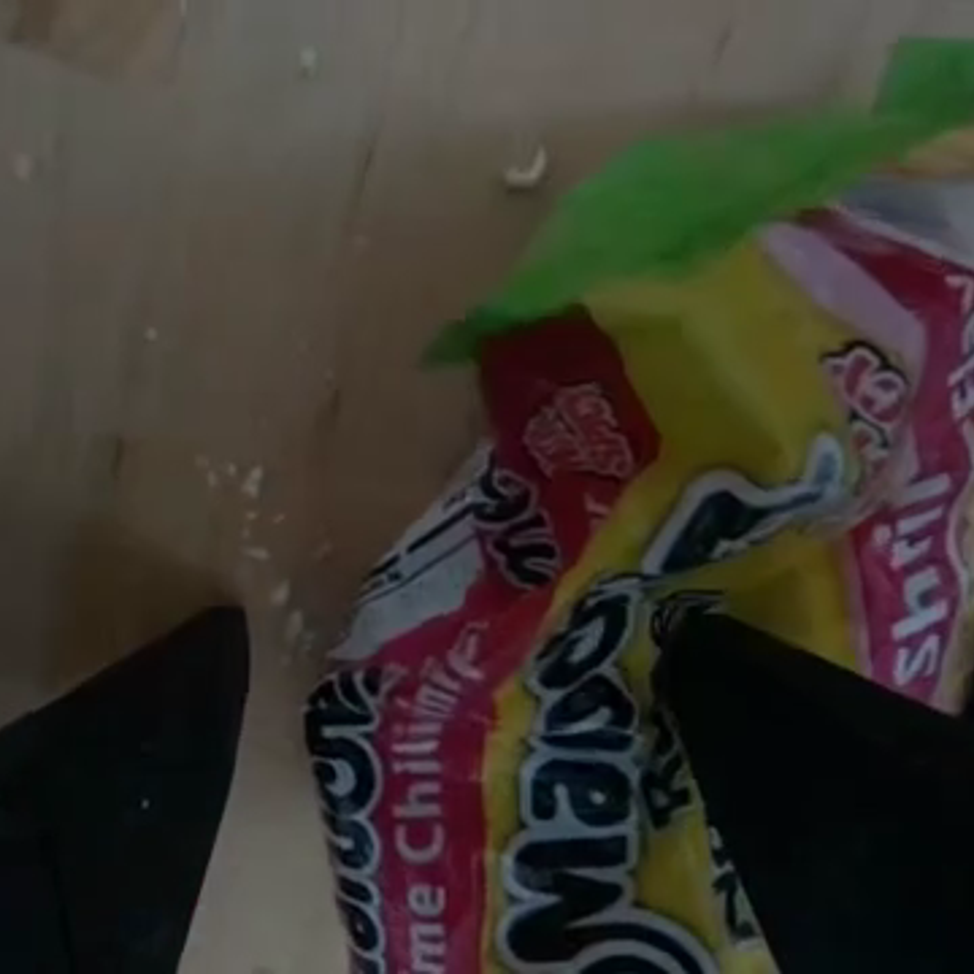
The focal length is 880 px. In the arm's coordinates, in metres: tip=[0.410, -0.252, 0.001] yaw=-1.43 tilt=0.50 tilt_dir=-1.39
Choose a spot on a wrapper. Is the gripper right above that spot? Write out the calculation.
Wrapper: pixel (734, 542)
Spot straight below the gripper: (466, 648)
Offset right in the picture ≈ 0.013 m
Offset up in the picture ≈ 0.020 m
Picture right, in the arm's axes = (cos(yaw), sin(yaw)) = (cos(-1.43), sin(-1.43)) = (0.140, -0.990)
Picture up, in the arm's axes = (-sin(yaw), cos(yaw)) = (0.990, 0.140)
Move = offset right × picture right + offset up × picture up = 0.013 × (0.140, -0.990) + 0.020 × (0.990, 0.140) = (0.022, -0.010) m
Target = tip + move = (0.410, -0.252) + (0.022, -0.010) = (0.432, -0.262) m
Distance to move = √(0.022² + (-0.010)²) = 0.024 m
Lined up (within 0.02 m)? 0.024 ≥ 0.02, so no
